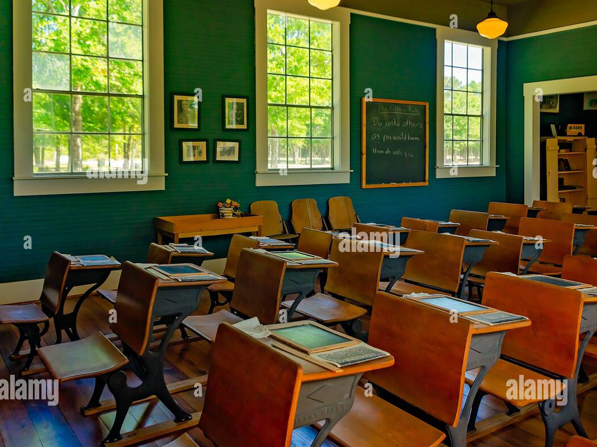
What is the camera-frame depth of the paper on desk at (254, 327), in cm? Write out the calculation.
Edges: (232, 325), (270, 334)
Real size across the line of sight ≈ 14.3 cm
Size in the image = sqrt((270 - 232)^2 + (334 - 325)^2) = 39 px
Focal length ≈ 640 px
Depth = focal length * real size / size in the image = 640 * 14.3 / 39 = 234.7 cm
